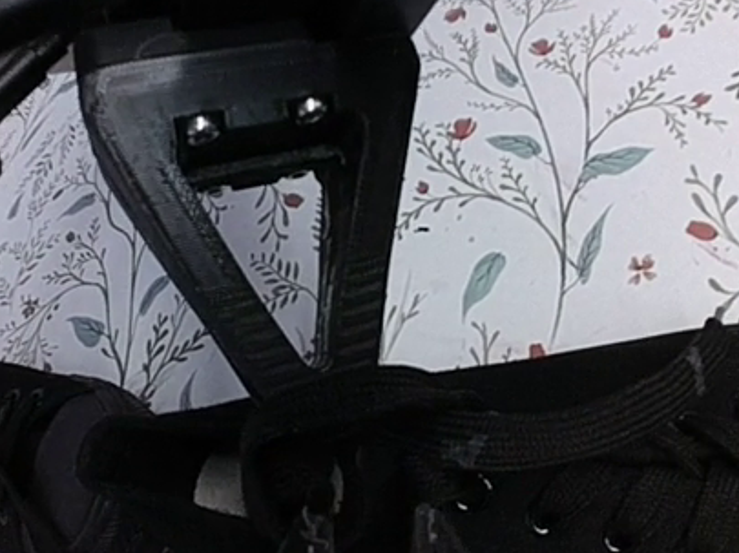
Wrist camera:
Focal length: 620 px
right shift needed to reach the shoe at [718, 488]? Return a boolean.

true

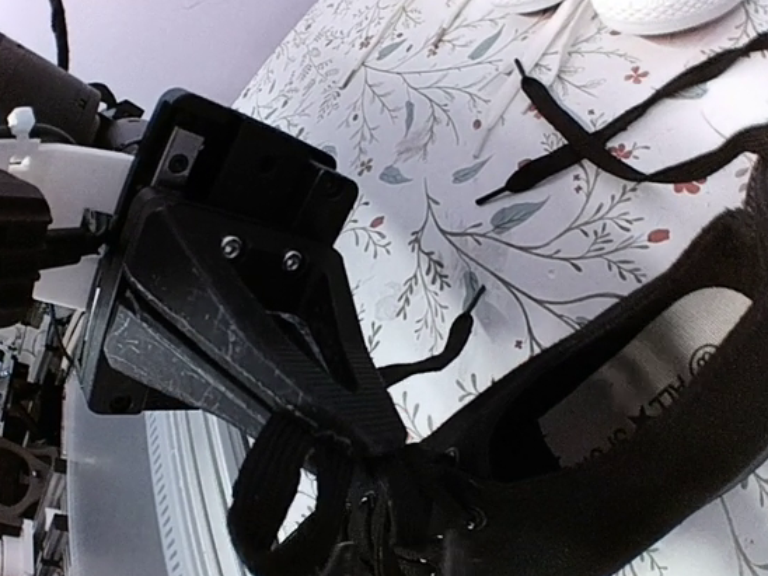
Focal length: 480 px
right shift needed to reach the shoe at [628, 7]? Return a boolean.

true

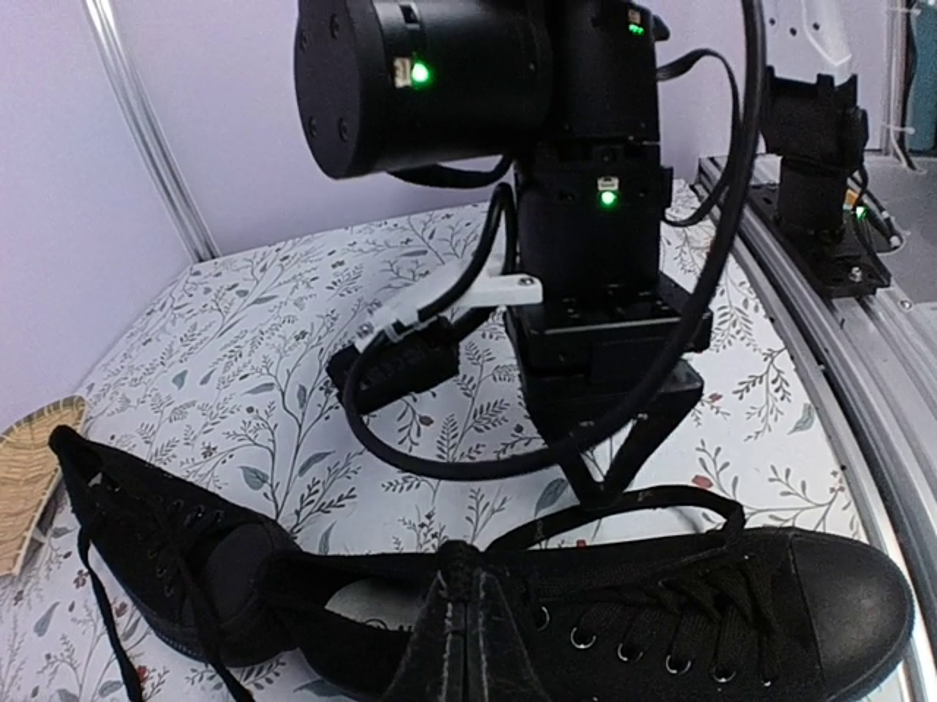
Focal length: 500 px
right shift needed to reach the shoe at [183, 549]? Return a boolean.

false

